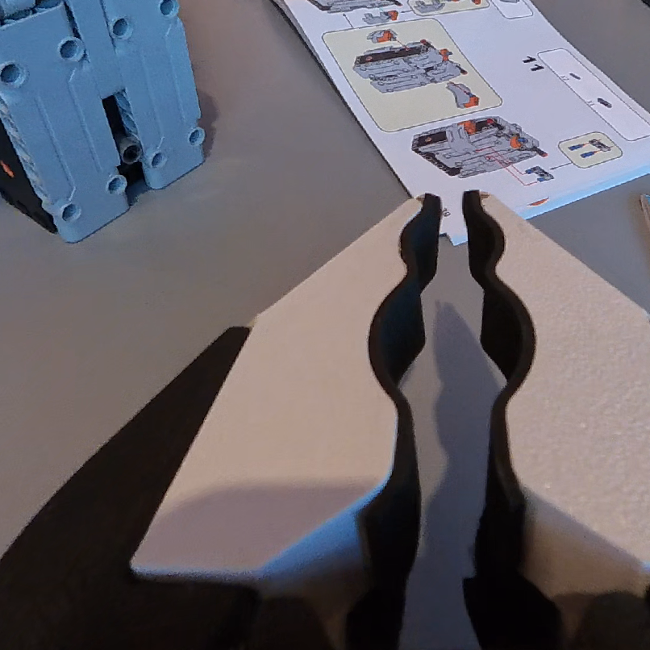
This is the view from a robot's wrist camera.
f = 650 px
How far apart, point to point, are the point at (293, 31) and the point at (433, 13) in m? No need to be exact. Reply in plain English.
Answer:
0.07 metres
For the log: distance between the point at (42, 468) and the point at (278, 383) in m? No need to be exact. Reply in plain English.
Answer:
They're about 0.11 metres apart.
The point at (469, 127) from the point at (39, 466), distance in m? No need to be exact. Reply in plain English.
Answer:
About 0.19 metres, straight-line.
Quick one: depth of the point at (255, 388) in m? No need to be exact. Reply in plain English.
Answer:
It's 0.09 metres away.
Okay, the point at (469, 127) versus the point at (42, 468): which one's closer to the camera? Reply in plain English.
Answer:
The point at (42, 468) sits closer.
